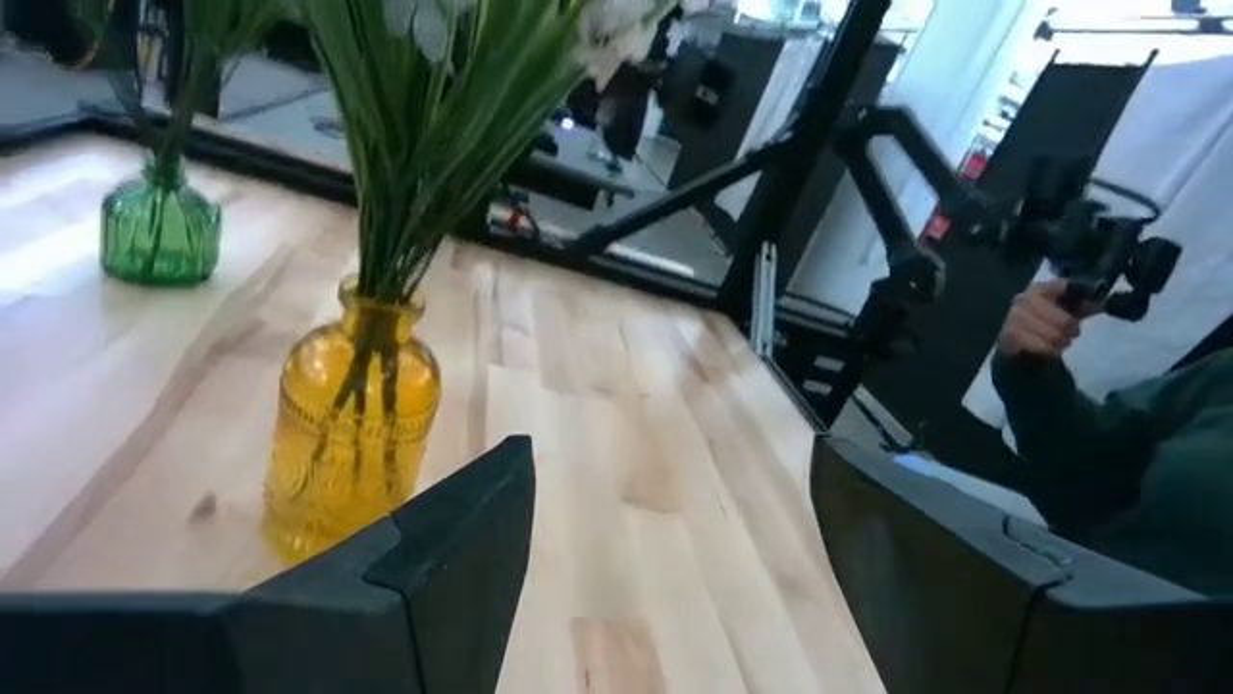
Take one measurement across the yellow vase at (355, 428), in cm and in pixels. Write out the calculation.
True span ≈ 6.1 cm
Edges: (280, 408), (425, 448)
Span in the image = sqrt((425 - 280)^2 + (448 - 408)^2) = 150 px
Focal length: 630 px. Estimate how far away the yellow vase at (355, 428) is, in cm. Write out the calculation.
Distance from the camera = focal length * true span / span in the image = 630 * 6.1 / 150 = 25.6 cm
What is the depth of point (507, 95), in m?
0.191
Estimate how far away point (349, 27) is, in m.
0.182
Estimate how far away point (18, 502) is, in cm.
25.4
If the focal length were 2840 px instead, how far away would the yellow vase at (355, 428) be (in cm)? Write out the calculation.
Distance from the camera = focal length * true span / span in the image = 2840 * 6.1 / 150 = 115.5 cm
